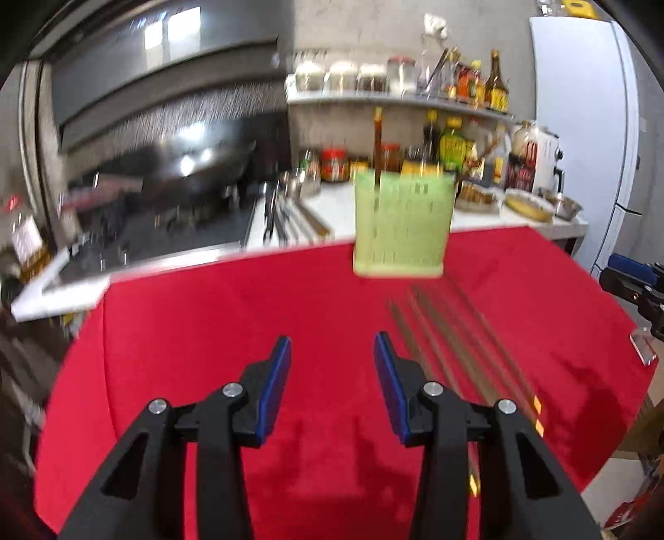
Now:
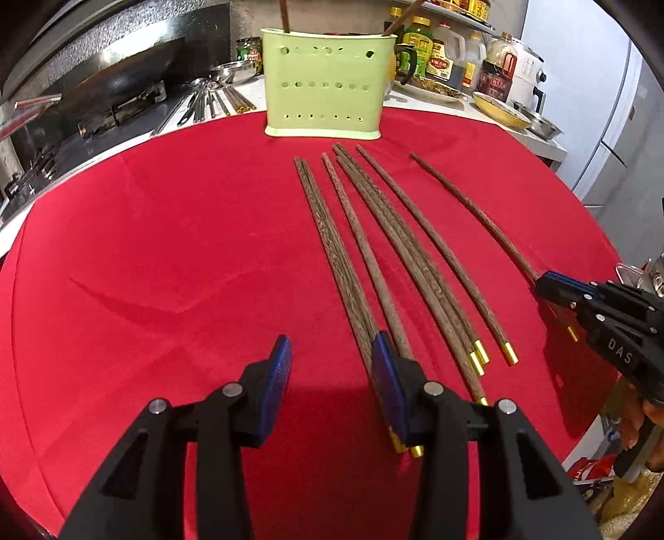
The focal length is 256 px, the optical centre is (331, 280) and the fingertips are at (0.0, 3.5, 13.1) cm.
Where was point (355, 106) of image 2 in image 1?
[427, 247]
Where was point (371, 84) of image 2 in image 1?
[439, 231]
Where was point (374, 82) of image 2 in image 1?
[441, 229]
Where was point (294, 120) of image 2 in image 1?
[380, 263]
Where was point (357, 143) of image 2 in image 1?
[429, 282]
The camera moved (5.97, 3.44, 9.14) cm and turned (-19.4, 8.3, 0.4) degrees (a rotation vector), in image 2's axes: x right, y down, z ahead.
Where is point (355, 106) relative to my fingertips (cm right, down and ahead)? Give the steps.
Match in image 1: (427, 247)
Lens distortion: too large to triangulate
Depth by eye ≈ 23.6 cm
Right of the camera ≈ 2.7 cm
Down from the camera ≈ -19.2 cm
Offset = (right, down, depth) - fingertips = (2.7, -19.2, 23.6) - (0.0, 3.5, 13.1) = (2.7, -22.7, 10.5) cm
Would closing now pinch that exact spot? no
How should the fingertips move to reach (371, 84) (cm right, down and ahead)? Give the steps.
Match in image 1: (439, 231)
Lens distortion: too large to triangulate
Depth by eye ≈ 21.3 cm
Right of the camera ≈ 4.2 cm
Down from the camera ≈ -20.8 cm
Offset = (right, down, depth) - fingertips = (4.2, -20.8, 21.3) - (0.0, 3.5, 13.1) = (4.2, -24.3, 8.2) cm
Would closing now pinch that exact spot? no
